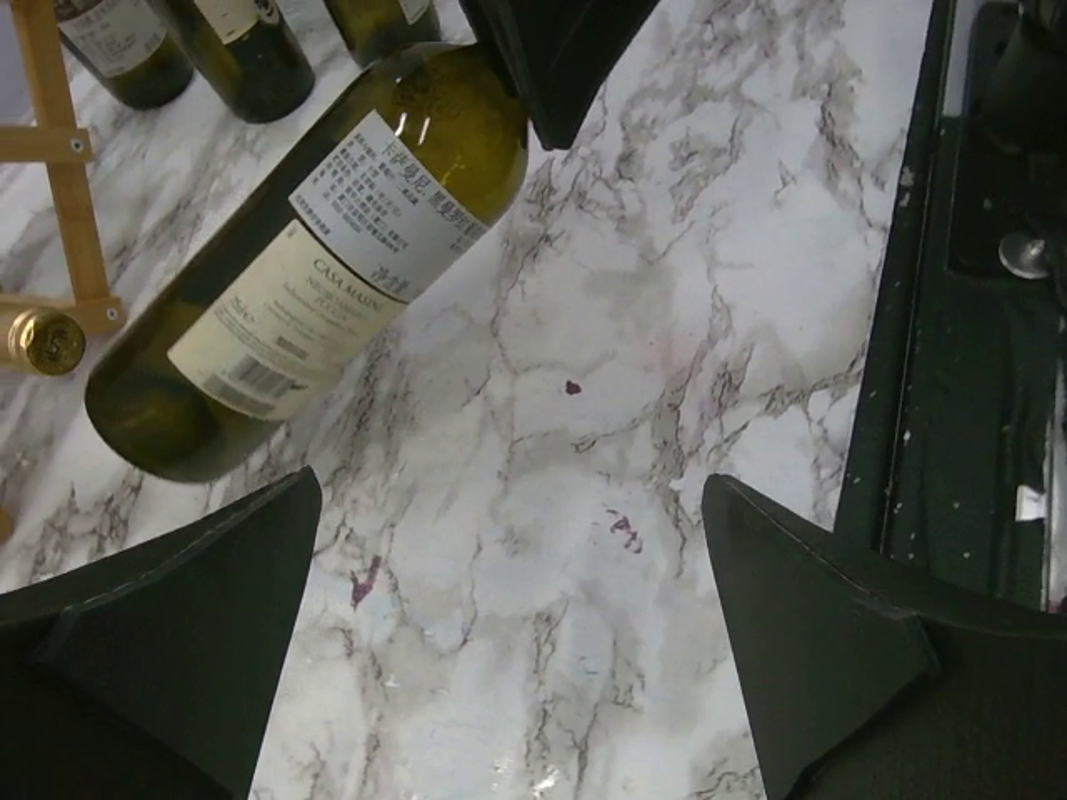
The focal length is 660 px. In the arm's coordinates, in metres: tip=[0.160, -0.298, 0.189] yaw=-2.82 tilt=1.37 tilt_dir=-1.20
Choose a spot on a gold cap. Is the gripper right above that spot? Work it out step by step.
Gold cap: pixel (42, 339)
Going straight down, the gripper lands at: (610, 623)
Offset right in the picture ≈ -0.203 m
Offset up in the picture ≈ 0.092 m
Picture right, in the arm's axes = (cos(yaw), sin(yaw)) = (cos(-2.82), sin(-2.82)) = (-0.949, -0.316)
Picture up, in the arm's axes = (-sin(yaw), cos(yaw)) = (0.316, -0.949)
Move = offset right × picture right + offset up × picture up = -0.203 × (-0.949, -0.316) + 0.092 × (0.316, -0.949) = (0.222, -0.023) m
Goal = tip + move = (0.160, -0.298) + (0.222, -0.023) = (0.382, -0.321) m
Distance to move = √(0.222² + (-0.023)²) = 0.223 m
Lined up (within 0.02 m)? 0.223 ≥ 0.02, so no
